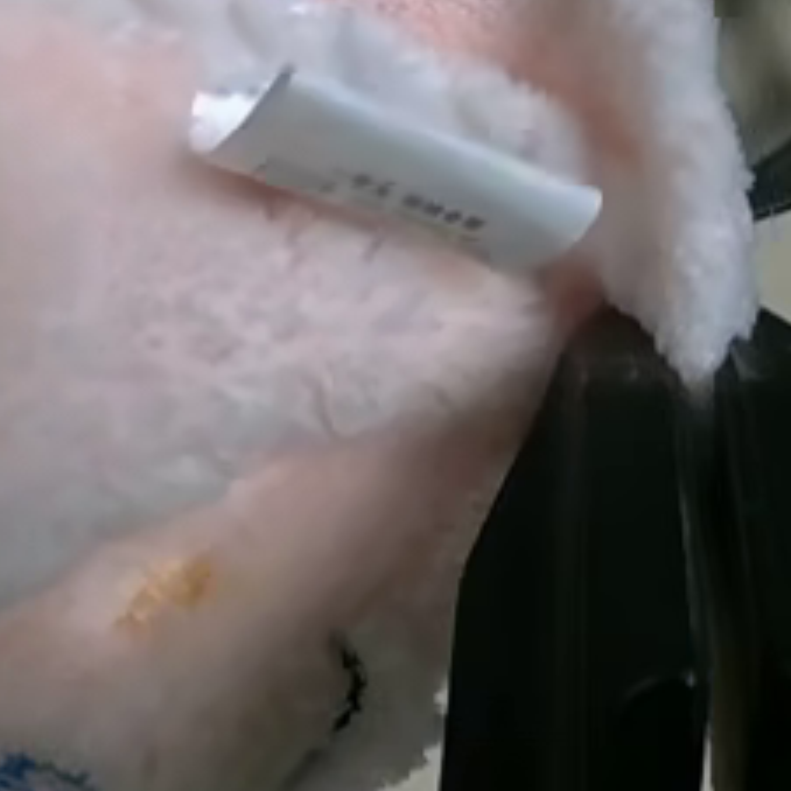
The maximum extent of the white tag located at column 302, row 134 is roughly 34 millimeters.
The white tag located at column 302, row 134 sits 110 millimeters from the camera.
